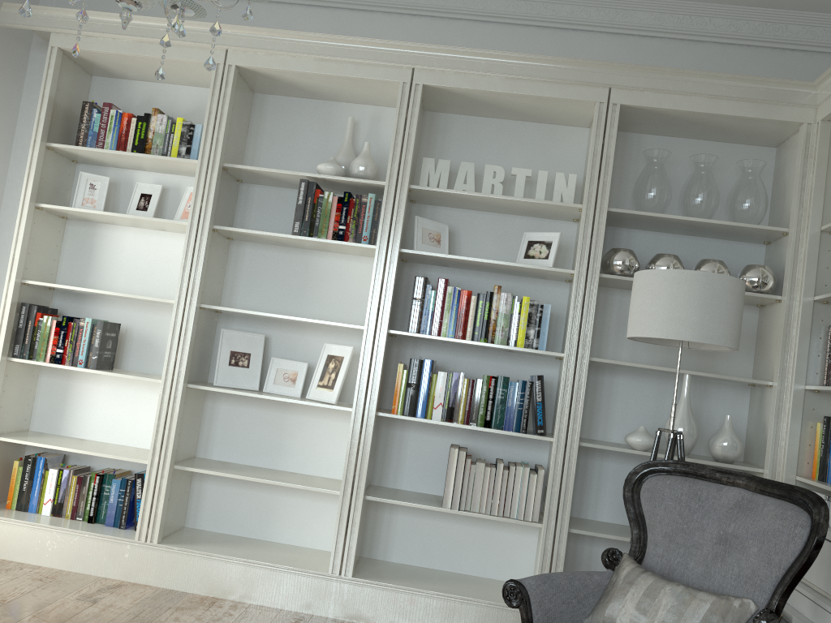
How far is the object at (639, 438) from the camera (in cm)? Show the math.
Opposite edges: (632, 431), (650, 450)
Physical size ≈ 12.2 cm
Size in pixels = √((650 - 632)² + (450 - 431)²) = 26 px
Focal length ≈ 720 px
Distance from the camera = focal length × physical size / size in pixels = 720 × 12.2 / 26 = 337.8 cm
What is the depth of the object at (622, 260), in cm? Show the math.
Opposite edges: (601, 263), (639, 264)
Physical size ≈ 18.6 cm
Size in pixels = √((639 - 601)² + (264 - 263)²) = 38 px
Distance from the camera = focal length × physical size / size in pixels = 720 × 18.6 / 38 = 352.4 cm
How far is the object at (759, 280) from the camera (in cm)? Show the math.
Opposite edges: (739, 277), (775, 277)
Physical size ≈ 17.1 cm
Size in pixels = 775 - 739 = 36 px
Distance from the camera = focal length × physical size / size in pixels = 720 × 17.1 / 36 = 342.0 cm
